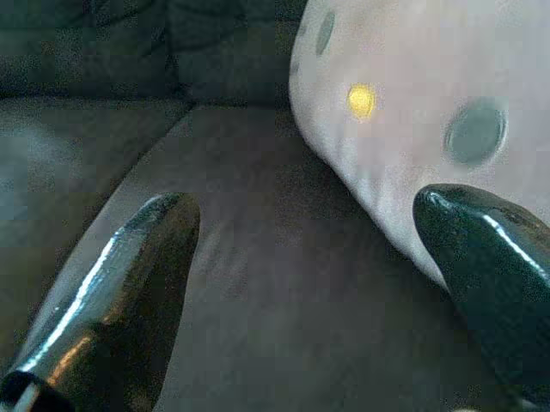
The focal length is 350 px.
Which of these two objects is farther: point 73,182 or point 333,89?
point 73,182

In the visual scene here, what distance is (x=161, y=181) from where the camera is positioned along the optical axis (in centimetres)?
45.9

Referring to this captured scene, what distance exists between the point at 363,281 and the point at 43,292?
0.352m

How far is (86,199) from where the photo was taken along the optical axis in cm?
46.3

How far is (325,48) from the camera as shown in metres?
0.330

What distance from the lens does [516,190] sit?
17.3cm

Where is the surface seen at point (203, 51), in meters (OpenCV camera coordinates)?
(-0.117, -0.239, 0.552)

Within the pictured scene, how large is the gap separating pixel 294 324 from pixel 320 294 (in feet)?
0.108

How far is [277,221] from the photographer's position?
360mm

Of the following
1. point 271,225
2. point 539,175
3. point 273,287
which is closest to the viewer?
point 539,175

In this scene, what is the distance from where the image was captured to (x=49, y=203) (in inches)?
18.10

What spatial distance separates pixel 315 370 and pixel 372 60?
23.8 cm

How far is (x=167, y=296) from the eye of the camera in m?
0.072

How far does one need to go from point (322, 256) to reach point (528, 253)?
0.261m

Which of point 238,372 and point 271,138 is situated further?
point 271,138

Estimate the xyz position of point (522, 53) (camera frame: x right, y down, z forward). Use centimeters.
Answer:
(11.9, -7.1, 16.7)

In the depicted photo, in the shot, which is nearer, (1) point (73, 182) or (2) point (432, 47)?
(2) point (432, 47)

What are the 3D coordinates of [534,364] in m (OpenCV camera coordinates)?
(0.047, 0.030, 0.062)

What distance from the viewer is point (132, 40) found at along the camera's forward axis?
0.580 metres

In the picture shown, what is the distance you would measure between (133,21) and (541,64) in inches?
23.19

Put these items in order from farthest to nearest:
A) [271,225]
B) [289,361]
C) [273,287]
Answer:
[271,225] > [273,287] > [289,361]

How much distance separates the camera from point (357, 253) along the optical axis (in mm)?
315

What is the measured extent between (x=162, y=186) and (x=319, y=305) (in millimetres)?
268
